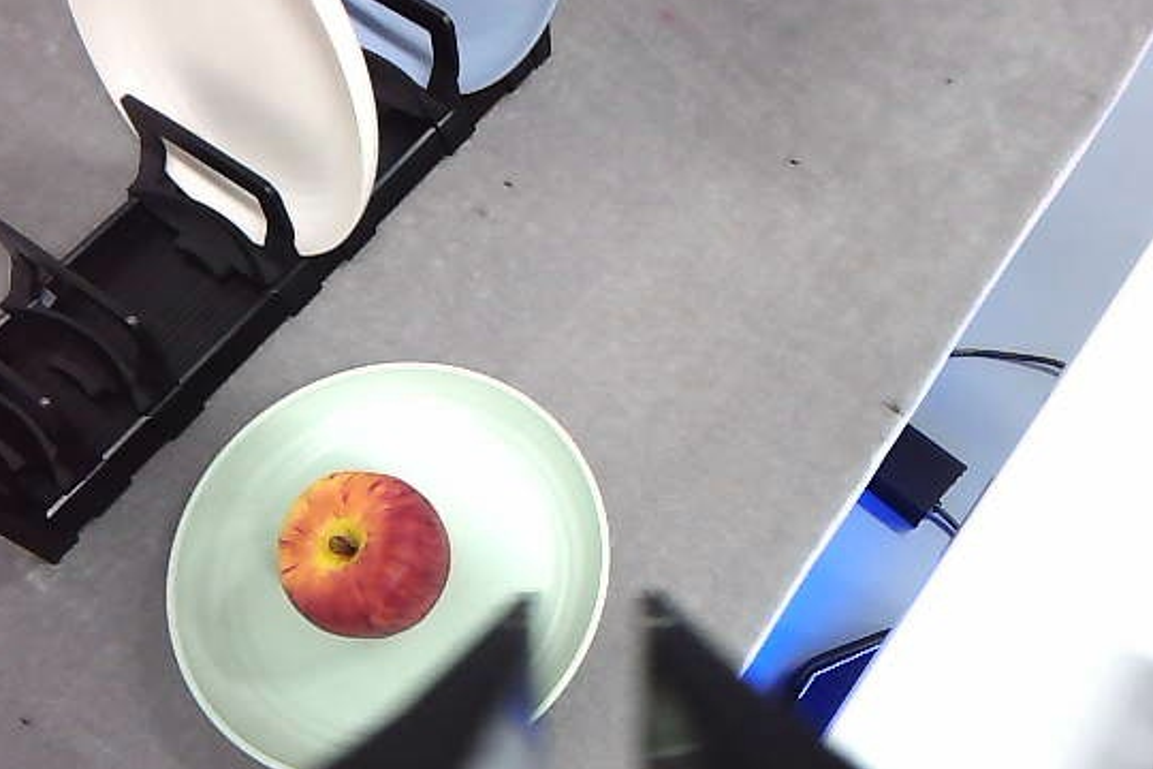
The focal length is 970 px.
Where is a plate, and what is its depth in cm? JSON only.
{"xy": [511, 494], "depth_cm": 46.9}
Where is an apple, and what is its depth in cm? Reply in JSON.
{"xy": [364, 552], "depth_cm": 39.9}
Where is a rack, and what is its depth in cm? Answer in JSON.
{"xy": [105, 342], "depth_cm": 48.9}
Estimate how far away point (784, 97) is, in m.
0.578
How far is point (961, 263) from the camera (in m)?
0.527
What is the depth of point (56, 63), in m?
0.609
